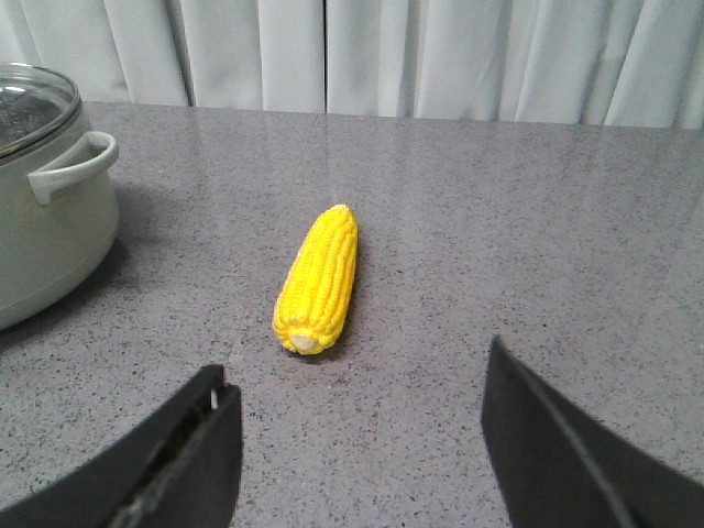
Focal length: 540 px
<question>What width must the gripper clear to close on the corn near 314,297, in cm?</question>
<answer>4.9 cm</answer>
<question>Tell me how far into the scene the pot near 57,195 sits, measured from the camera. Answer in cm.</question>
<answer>38.2 cm</answer>
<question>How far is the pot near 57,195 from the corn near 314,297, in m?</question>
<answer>0.193 m</answer>
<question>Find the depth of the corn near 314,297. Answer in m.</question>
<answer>0.383 m</answer>
